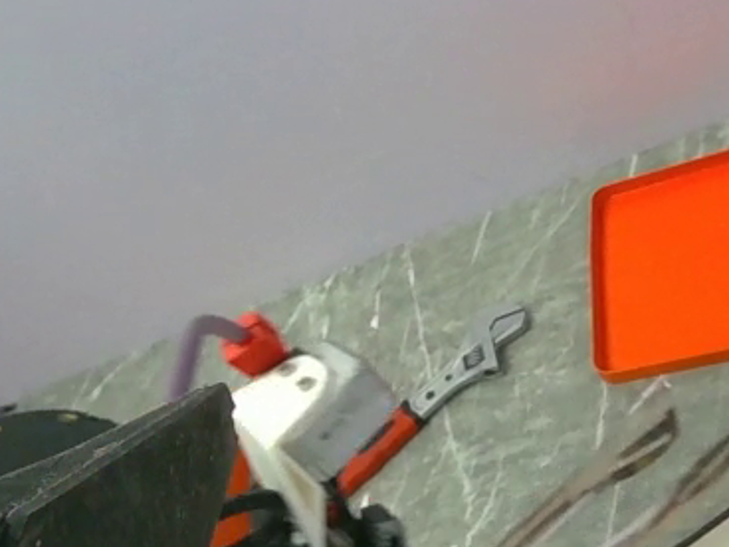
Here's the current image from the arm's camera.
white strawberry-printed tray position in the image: no white strawberry-printed tray visible
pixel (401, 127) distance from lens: 78.1 centimeters
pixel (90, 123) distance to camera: 81.3 centimeters
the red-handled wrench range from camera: 70.6 centimeters
